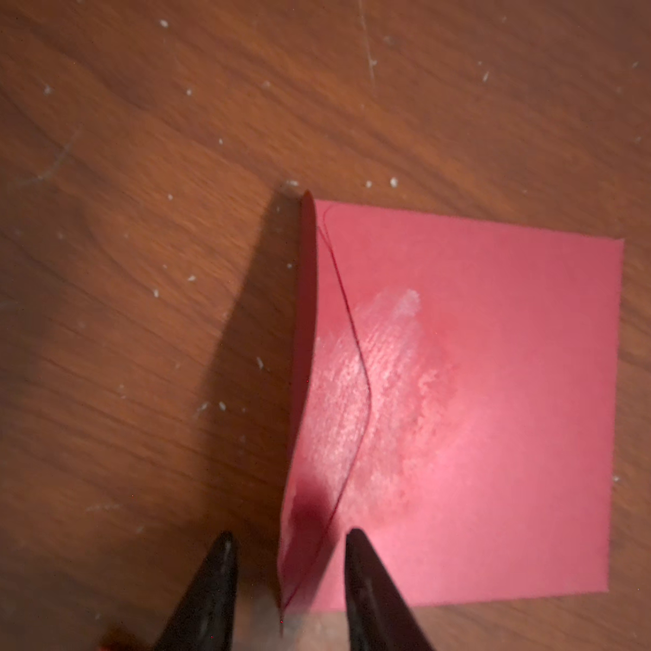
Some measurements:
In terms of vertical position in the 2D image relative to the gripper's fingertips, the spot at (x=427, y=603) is further down.
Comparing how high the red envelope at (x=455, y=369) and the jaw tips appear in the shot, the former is higher.
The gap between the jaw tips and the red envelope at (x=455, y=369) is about 0.063 m.
